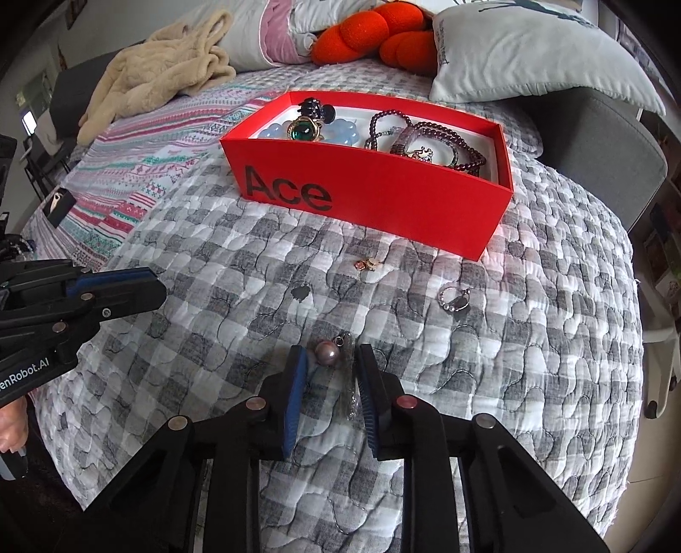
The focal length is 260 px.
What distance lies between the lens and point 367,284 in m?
0.14

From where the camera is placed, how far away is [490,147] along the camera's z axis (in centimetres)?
14.0

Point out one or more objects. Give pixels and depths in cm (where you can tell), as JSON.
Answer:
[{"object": "pale pillow", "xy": [532, 55]}, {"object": "fine chain", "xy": [351, 396]}, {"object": "pearl pendant", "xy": [326, 352], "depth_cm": 11.9}, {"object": "black hair clip", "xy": [315, 108], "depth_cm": 15.4}, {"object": "gold charm", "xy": [367, 263], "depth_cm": 15.0}, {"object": "green-stone ring", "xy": [303, 129]}]

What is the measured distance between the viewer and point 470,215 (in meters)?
0.12

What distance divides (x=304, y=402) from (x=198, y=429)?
57 millimetres

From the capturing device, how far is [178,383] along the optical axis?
0.390 ft

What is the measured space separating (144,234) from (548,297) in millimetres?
321

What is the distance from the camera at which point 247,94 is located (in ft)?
1.53

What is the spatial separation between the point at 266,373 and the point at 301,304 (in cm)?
4.2

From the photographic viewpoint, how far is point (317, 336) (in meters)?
0.13

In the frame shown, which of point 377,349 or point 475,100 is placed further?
point 475,100

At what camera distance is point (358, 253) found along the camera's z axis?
6.13 inches

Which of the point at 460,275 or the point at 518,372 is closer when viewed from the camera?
the point at 518,372

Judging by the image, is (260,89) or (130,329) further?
(260,89)

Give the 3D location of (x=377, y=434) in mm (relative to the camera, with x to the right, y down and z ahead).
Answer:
(13, 44, 69)

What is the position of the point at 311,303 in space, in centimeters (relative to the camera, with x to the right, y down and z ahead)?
(-1.2, 0.9, 14.1)

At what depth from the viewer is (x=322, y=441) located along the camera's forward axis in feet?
0.34

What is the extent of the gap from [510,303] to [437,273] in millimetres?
50
